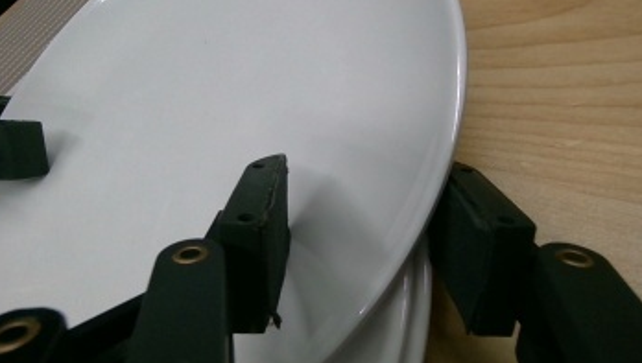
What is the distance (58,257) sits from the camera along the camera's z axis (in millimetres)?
155

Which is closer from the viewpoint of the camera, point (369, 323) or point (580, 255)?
point (580, 255)

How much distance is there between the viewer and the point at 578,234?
4.07 inches

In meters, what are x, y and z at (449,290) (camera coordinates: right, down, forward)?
(0.027, 0.023, 0.085)

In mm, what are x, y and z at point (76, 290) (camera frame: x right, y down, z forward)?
(-85, 38, 139)

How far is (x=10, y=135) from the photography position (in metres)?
0.15

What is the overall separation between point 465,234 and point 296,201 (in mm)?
50

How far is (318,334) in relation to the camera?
0.291 feet

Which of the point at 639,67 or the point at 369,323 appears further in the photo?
the point at 639,67

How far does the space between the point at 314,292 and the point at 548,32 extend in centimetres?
12.5

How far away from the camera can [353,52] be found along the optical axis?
0.404ft

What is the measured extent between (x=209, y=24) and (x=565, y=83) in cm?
14.0

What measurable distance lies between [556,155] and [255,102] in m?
0.10

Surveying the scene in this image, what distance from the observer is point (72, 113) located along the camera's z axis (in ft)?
0.60

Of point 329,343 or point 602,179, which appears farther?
point 602,179

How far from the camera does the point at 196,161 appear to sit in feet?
0.49

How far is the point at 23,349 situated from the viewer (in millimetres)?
52
